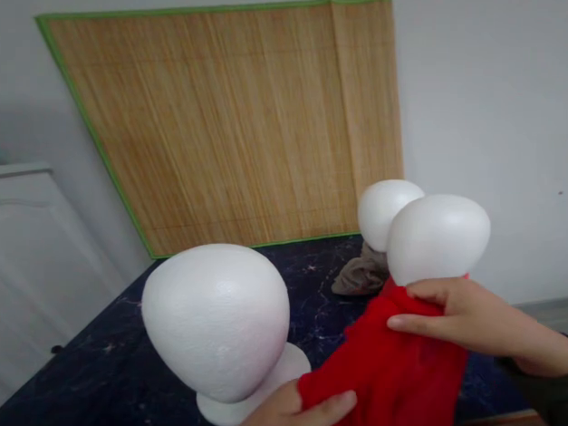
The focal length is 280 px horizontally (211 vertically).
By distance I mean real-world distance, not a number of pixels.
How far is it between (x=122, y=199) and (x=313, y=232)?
1.895ft

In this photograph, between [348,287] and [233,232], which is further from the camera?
[233,232]

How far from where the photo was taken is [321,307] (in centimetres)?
56.9

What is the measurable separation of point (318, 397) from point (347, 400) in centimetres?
2.1

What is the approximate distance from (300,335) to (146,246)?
0.722 m

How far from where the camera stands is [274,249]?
0.982 m

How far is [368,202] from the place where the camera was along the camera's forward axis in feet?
2.046

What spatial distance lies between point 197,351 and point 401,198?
0.519 metres

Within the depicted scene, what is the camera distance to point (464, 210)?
0.414m

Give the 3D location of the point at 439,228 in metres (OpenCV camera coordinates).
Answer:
(0.236, 0.030, 0.400)

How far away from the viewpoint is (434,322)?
18.3cm

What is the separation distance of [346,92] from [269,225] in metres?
0.558

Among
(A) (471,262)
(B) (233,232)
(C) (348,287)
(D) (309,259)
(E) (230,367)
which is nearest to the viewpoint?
(E) (230,367)

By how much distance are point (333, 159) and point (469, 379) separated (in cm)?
76.0

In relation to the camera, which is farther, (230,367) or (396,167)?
(396,167)

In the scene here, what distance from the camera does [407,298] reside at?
0.692ft

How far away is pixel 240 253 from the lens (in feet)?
1.149

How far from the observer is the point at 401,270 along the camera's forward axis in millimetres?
428

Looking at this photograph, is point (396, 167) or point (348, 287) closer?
point (348, 287)

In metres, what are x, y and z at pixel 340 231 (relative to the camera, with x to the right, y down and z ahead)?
(0.196, 0.084, 0.955)

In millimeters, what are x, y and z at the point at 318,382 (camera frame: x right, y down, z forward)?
(25, 169, 197)

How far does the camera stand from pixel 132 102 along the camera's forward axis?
2.830 feet

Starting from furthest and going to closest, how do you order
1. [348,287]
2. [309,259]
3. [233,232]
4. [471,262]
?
[233,232], [309,259], [348,287], [471,262]
